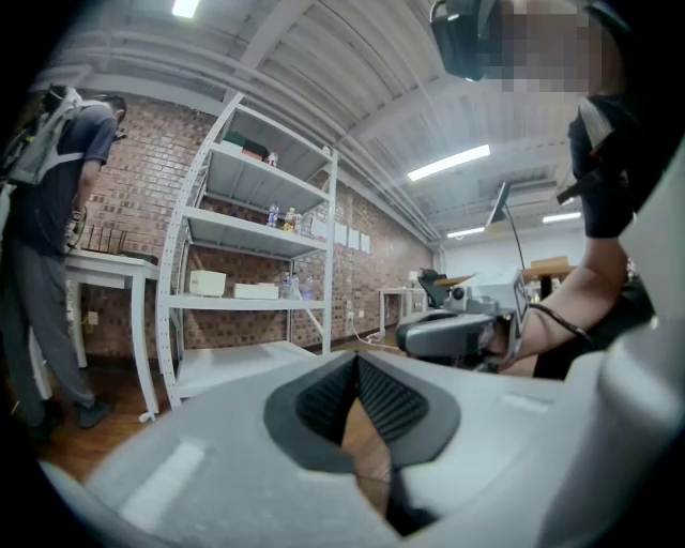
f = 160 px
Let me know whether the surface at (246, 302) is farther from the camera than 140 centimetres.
no
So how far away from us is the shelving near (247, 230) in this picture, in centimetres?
I'd estimate 77.4 centimetres.
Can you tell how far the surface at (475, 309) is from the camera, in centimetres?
Around 15.5 centimetres.
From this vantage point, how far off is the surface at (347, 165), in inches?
Depth: 87.1 inches.
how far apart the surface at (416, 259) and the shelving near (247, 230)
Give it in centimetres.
Looks like 409.2 centimetres.
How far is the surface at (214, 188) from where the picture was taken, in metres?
Around 1.005 metres.
